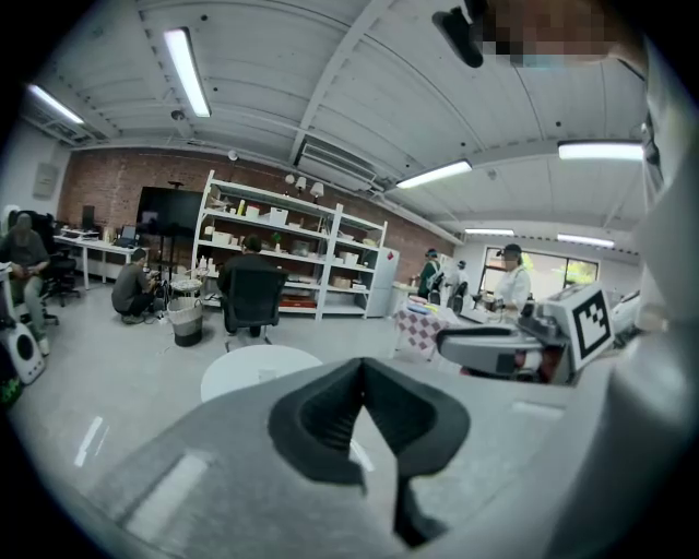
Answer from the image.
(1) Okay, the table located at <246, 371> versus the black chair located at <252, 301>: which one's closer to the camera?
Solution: table
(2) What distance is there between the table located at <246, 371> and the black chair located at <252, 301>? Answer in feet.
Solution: 3.1
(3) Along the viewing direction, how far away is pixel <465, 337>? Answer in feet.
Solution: 0.5
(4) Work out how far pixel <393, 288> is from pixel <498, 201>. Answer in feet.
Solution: 9.0
